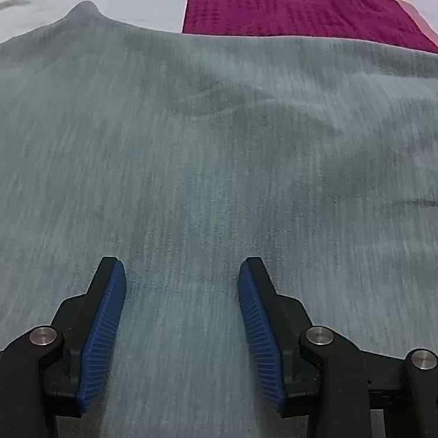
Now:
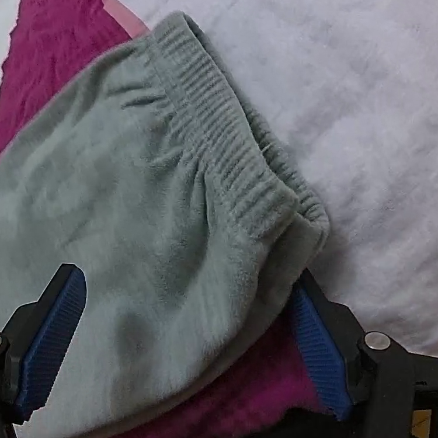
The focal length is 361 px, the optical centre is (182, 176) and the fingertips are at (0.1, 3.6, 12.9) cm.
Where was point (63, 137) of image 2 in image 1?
[436, 93]
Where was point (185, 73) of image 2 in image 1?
out of view
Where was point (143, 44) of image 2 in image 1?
out of view
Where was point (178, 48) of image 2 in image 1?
out of view
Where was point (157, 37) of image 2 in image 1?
out of view
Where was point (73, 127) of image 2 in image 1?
out of view
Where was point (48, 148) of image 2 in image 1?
[404, 89]
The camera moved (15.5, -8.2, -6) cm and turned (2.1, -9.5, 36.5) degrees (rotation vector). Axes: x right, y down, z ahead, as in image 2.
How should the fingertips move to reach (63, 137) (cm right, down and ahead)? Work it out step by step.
Match in image 1: (436, 93)
Lens distortion: too large to triangulate
Depth by eye ~ 17.5 cm
Right of the camera ~ -6.0 cm
Down from the camera ~ -2.0 cm
From the fingertips = (right, down, depth) - fingertips = (-6.0, -2.0, 17.5) - (0.1, 3.6, 12.9) = (-6.1, -5.6, 4.6) cm
Between the fingers? no
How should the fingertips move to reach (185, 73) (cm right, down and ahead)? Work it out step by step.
Match in image 1: out of view, so can't triangulate
Depth by eye ~ 13.6 cm
Right of the camera = (x - centre x) * depth / focal length = (185 - 182) * 13.6 / 361 = 0.1 cm
Down from the camera = (y - centre y) * depth / focal length = (73 - 176) * 13.6 / 361 = -3.9 cm
From the fingertips = (right, down, depth) - fingertips = (0.1, -3.9, 13.6) - (0.1, 3.6, 12.9) = (0.0, -7.5, 0.7) cm
Between the fingers? no
